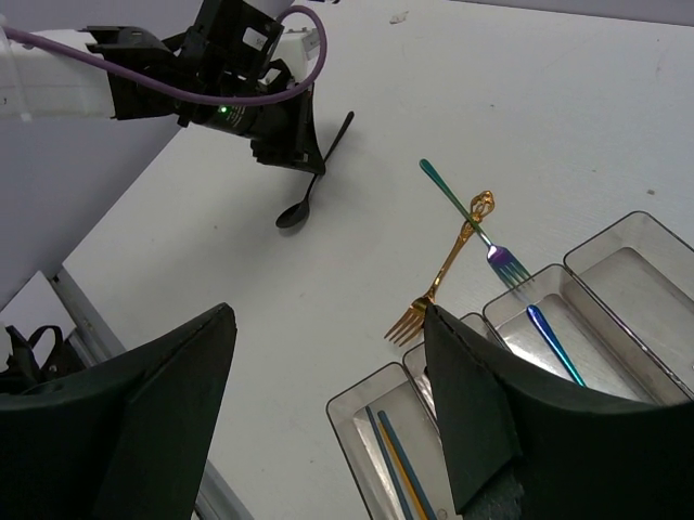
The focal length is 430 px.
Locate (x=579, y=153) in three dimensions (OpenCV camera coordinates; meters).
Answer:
(0.249, -0.122, 0.452)

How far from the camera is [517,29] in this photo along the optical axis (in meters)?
0.567

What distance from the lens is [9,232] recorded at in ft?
2.273

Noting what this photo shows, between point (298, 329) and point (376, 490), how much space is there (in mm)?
187

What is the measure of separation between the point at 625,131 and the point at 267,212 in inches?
17.15

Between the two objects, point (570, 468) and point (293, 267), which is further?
point (293, 267)

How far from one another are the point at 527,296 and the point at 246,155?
18.41 inches

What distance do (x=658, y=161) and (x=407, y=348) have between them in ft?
1.017

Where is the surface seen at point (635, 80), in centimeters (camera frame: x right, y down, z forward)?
(32.0, -20.6, 46.5)

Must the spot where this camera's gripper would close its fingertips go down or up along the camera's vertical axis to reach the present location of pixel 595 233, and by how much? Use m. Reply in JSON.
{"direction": "up", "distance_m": 0.049}

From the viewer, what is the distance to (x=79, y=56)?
12.35 inches

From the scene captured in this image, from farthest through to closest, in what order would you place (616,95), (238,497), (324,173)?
(324,173), (616,95), (238,497)

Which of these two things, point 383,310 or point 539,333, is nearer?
point 539,333

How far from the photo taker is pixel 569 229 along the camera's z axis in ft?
1.377

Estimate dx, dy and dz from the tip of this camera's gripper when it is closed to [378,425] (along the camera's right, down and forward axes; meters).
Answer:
(0.036, 0.135, 0.255)

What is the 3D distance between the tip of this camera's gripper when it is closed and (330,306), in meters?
0.337

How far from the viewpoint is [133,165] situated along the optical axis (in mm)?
788

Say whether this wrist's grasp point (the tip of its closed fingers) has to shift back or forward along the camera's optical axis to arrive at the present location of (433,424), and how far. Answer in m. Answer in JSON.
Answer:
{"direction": "forward", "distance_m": 0.237}

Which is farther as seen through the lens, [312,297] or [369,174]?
[369,174]

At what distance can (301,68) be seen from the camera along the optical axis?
0.470 m

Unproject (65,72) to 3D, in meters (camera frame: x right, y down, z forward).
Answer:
(-0.214, -0.148, 0.319)

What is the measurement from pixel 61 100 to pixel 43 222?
0.499m

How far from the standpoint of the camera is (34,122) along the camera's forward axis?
0.655 metres

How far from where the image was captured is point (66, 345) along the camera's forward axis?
0.625 m

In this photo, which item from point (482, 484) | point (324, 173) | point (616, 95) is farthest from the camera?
point (324, 173)

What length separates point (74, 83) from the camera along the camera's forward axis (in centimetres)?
32.6

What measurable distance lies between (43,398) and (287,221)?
0.485 m
